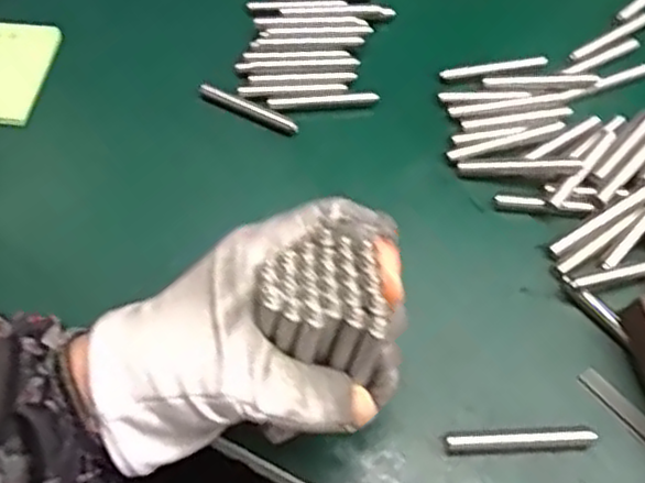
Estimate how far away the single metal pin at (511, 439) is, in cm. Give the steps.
Edge pixels: (443, 445), (598, 437)
Real size: about 6.2 cm
Size in the image = sqrt((598 - 443)^2 + (445 - 437)^2) = 155 px
Focal length: about 760 px
Distance = focal length * real size / size in the image = 760 * 6.2 / 155 = 30.4 cm
